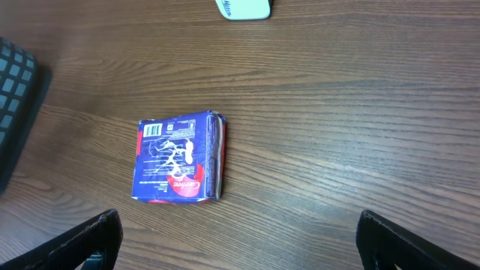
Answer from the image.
(1) Judging by the picture, is the gripper right of the small barcode or left of it?
Solution: right
(2) Looking at this photo, which direction (right or left) should the gripper shift to line up with the blue packet?
Solution: left
(3) Moving forward 30 cm, would the gripper's fingertips go farther than the blue packet? (Y/N)
Solution: Y
